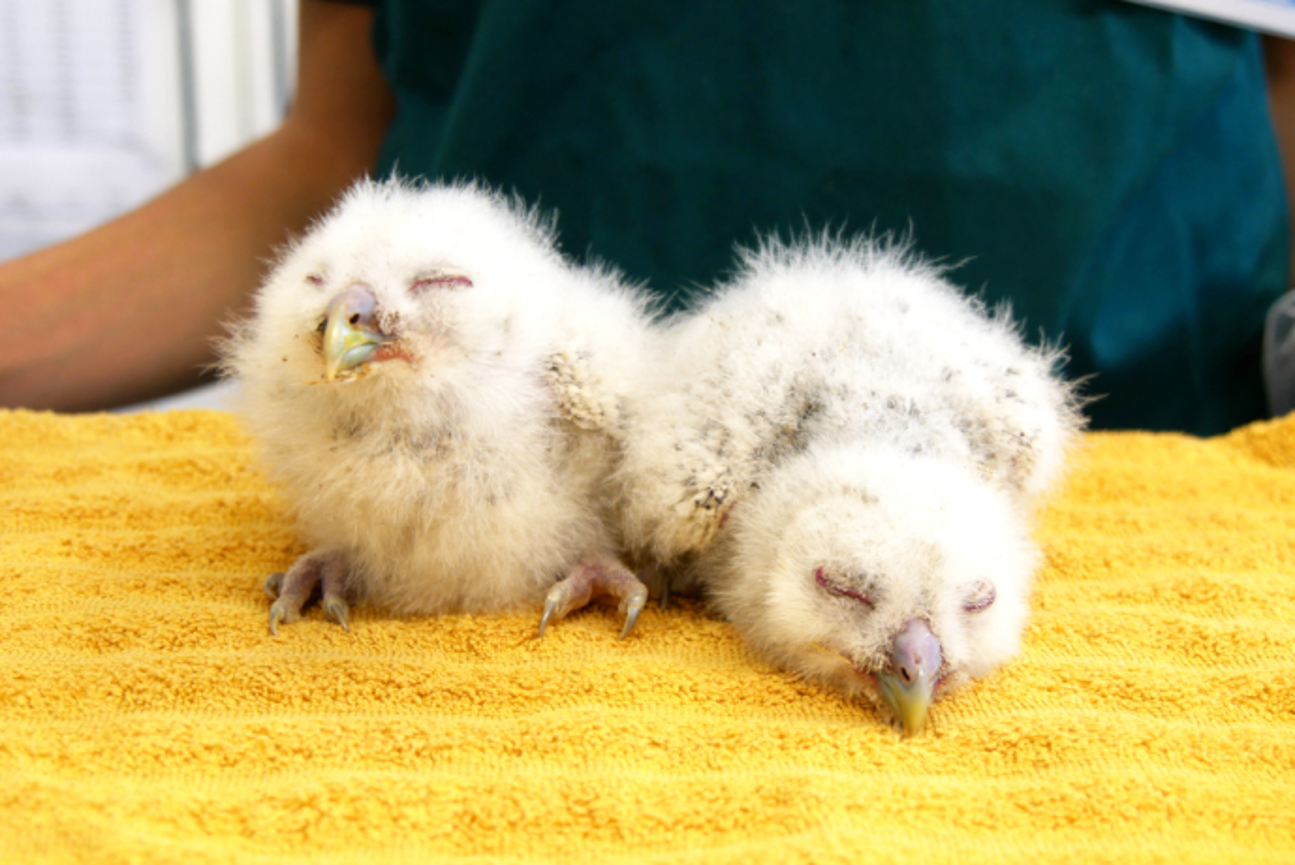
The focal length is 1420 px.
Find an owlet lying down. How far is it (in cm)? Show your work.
Location: (850, 469)
Opposite edges: (737, 277), (978, 676)
Apparent size = sqrt((978 - 737)**2 + (676 - 277)**2) = 466 px
Physical size ~ 8.5 cm
Distance = focal length * physical size / apparent size = 1420 * 8.5 / 466 = 25.9 cm
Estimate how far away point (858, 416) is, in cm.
25.8
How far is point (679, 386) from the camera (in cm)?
26.7
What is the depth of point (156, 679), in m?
0.235
